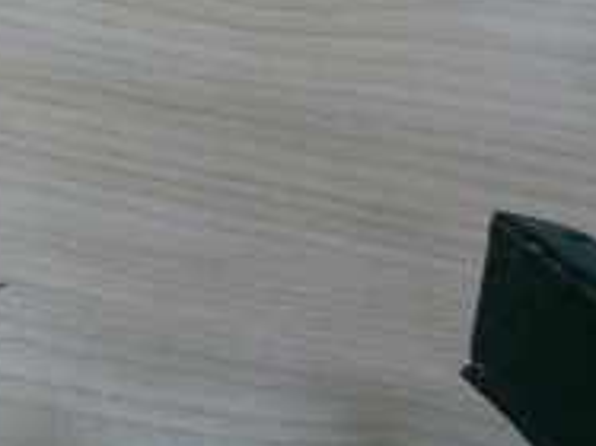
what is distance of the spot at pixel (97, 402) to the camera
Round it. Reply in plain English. The range from the camera to the spot at pixel (97, 402) is 0.12m.
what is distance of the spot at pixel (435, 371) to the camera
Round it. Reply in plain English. The range from the camera to the spot at pixel (435, 371) is 0.13m.
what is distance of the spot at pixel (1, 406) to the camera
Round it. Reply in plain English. The range from the camera to the spot at pixel (1, 406) is 0.11m.
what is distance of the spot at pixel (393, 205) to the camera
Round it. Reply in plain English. The range from the camera to the spot at pixel (393, 205) is 0.15m.
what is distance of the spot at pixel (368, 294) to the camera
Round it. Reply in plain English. The range from the camera to the spot at pixel (368, 294) is 0.14m.
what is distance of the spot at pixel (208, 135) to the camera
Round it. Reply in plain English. The range from the camera to the spot at pixel (208, 135) is 0.15m.
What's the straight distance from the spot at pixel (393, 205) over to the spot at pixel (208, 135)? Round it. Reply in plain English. Taking depth into account, the spot at pixel (393, 205) and the spot at pixel (208, 135) are 0.04m apart.
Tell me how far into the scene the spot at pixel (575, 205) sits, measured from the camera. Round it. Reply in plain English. The camera sees the spot at pixel (575, 205) at a depth of 0.16m.
